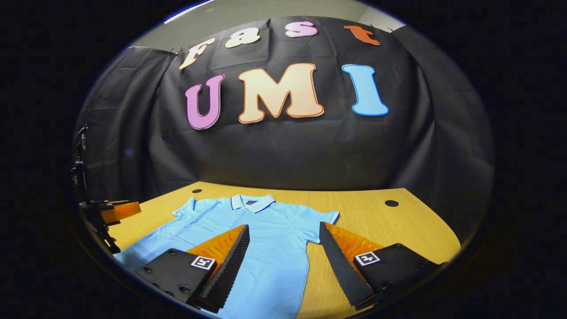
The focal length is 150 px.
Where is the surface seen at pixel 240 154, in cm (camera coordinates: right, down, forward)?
(-19.4, -4.3, 60.9)

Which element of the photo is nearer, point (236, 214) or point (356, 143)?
point (236, 214)

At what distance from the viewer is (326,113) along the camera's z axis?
48.8 centimetres

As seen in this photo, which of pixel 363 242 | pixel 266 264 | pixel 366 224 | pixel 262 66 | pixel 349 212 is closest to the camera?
pixel 363 242

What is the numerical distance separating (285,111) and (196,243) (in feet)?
1.89

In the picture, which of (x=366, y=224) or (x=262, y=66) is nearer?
(x=366, y=224)

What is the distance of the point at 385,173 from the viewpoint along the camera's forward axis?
0.48 meters

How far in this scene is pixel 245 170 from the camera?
0.63 meters

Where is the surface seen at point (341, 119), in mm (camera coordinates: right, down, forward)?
(216, -185, 478)

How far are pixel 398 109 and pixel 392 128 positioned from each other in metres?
0.11

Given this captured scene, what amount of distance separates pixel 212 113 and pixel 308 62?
515 mm

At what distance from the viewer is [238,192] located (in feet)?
1.91

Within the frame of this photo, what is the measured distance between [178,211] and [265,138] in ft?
1.51

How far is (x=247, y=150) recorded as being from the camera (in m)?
0.60

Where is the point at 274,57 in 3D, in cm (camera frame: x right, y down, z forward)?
(-4.5, -56.7, 49.2)

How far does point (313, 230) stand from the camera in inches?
12.33

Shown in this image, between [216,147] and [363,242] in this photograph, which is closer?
[363,242]

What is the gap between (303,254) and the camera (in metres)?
0.23

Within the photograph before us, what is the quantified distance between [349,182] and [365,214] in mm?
200

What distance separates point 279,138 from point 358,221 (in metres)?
0.43

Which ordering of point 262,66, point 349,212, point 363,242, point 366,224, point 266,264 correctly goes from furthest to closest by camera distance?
point 262,66
point 349,212
point 366,224
point 266,264
point 363,242

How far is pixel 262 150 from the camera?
58.2 centimetres

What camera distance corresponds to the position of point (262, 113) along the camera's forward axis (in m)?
0.54
